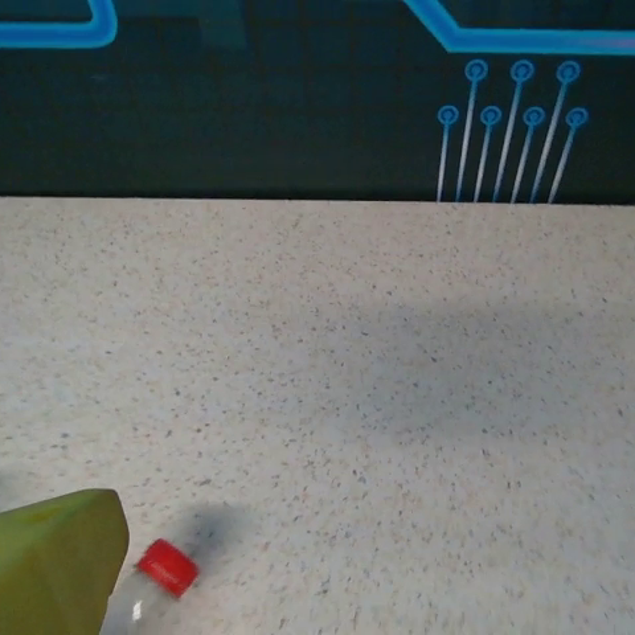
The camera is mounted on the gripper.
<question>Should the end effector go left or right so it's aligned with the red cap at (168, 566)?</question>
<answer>From what I can see, left.</answer>
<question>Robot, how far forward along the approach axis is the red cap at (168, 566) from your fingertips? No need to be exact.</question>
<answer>That'd be 11cm.</answer>
